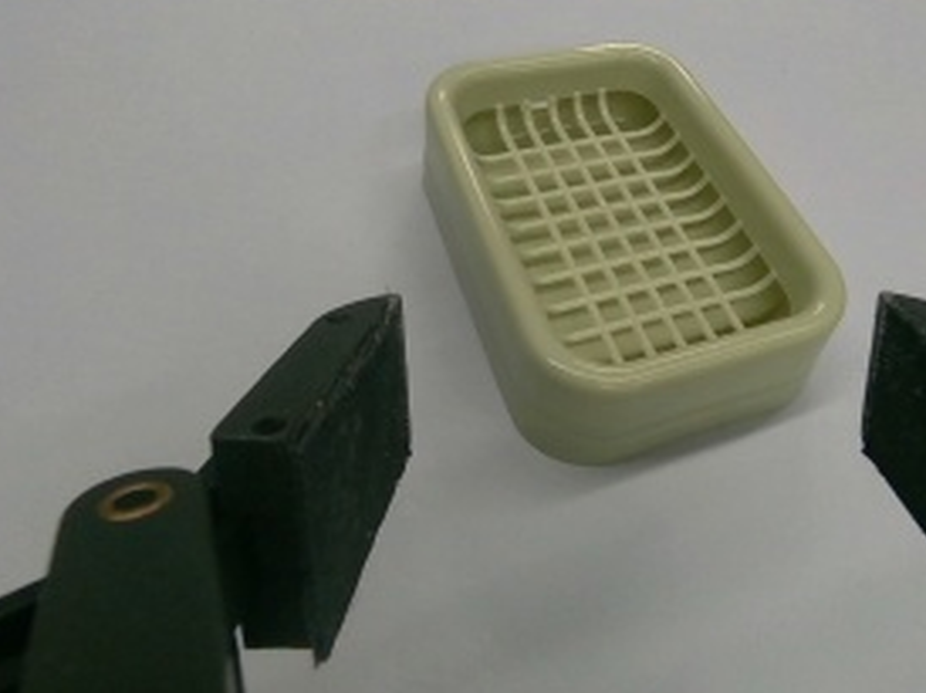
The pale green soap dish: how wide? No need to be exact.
4 inches, roughly.
